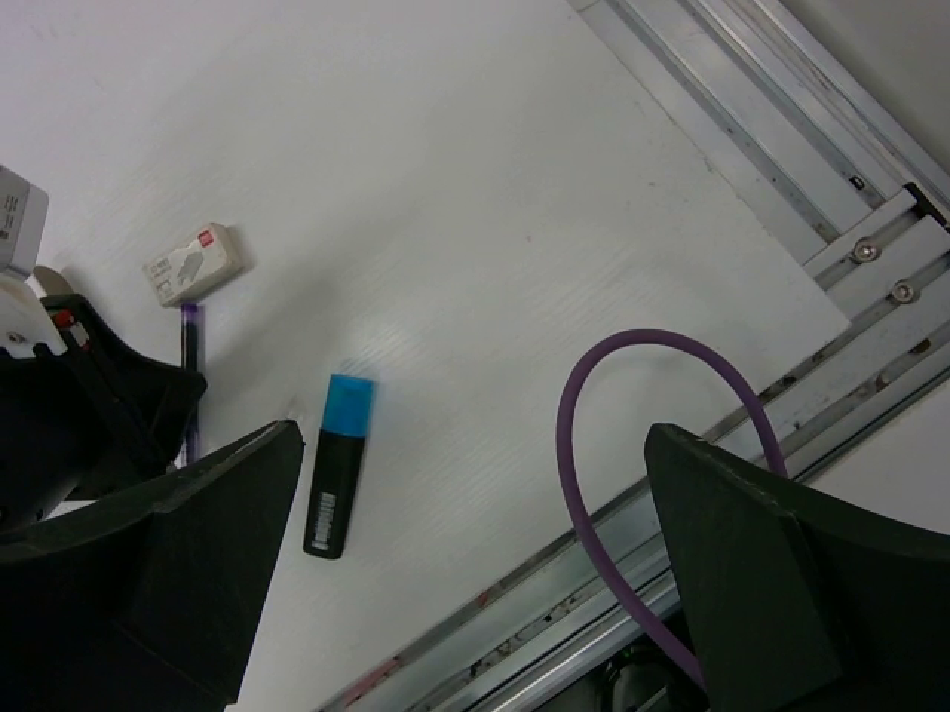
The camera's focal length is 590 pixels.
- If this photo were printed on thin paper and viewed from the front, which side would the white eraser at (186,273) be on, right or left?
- left
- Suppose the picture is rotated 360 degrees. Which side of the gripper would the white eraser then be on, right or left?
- left
